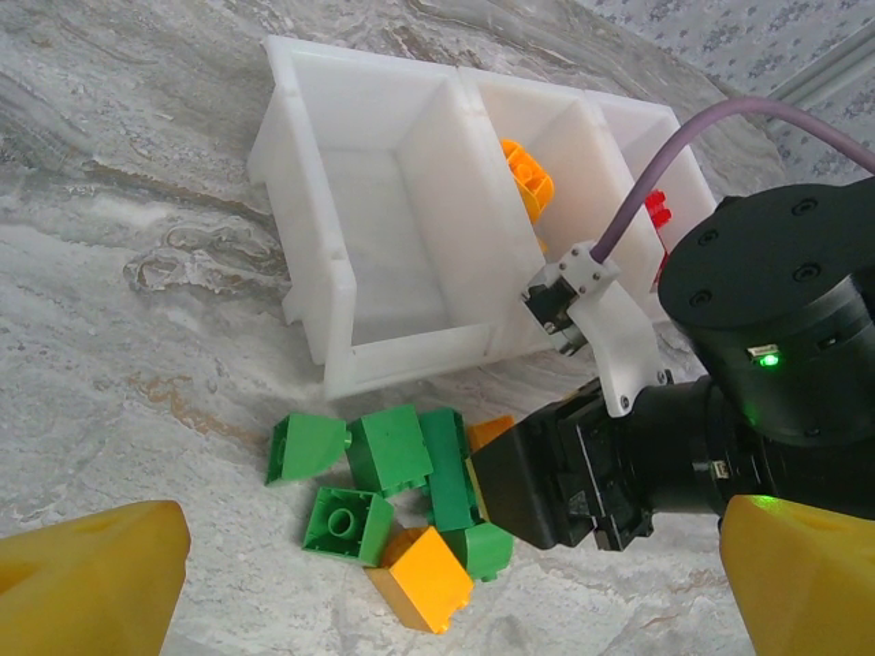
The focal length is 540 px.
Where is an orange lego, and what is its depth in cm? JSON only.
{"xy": [420, 580], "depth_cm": 25.9}
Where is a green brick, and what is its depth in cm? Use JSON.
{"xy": [308, 444], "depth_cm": 25.4}
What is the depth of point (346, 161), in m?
0.363
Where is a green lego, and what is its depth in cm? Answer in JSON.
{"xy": [350, 520], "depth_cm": 26.6}
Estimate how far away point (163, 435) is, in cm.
25.2
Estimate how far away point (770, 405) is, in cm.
16.0
